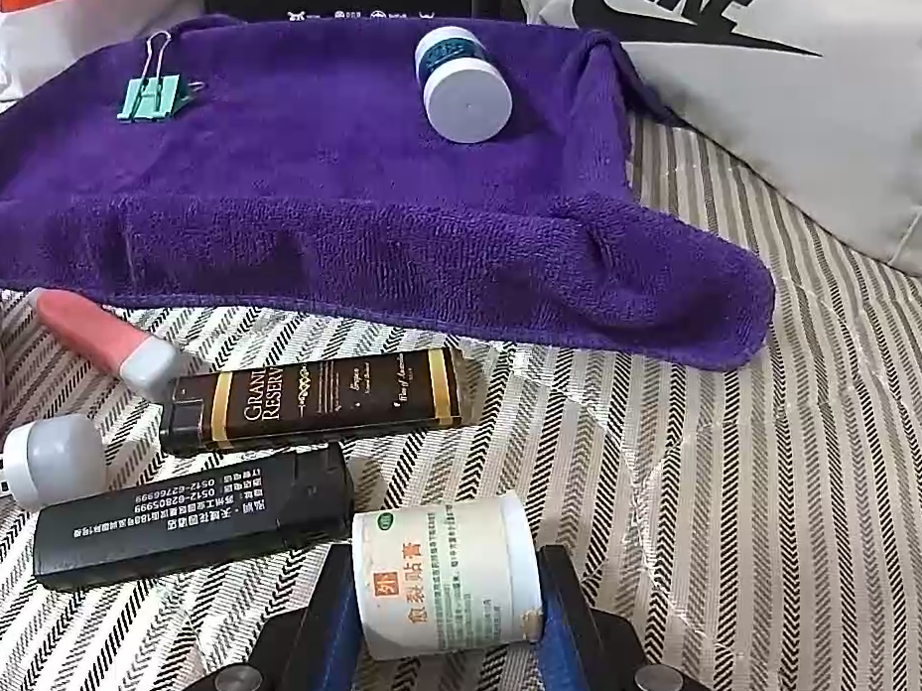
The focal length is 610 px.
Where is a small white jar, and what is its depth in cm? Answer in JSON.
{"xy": [445, 580], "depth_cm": 10.0}
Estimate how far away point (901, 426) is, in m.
0.149
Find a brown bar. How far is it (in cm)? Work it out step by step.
Location: (315, 400)
Edge pixels: (162, 417), (469, 385)
Size in pixels = √((469 − 162)² + (417 − 385)²) = 309 px
True size ≈ 7.9 cm
Depth = focal length × true size ÷ size in pixels = 610 × 7.9 ÷ 309 = 15.6 cm
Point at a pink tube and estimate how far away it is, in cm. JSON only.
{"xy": [106, 337], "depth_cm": 16.1}
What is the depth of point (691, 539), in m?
0.130
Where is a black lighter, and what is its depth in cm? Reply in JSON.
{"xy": [191, 519], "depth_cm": 12.2}
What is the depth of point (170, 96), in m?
0.275
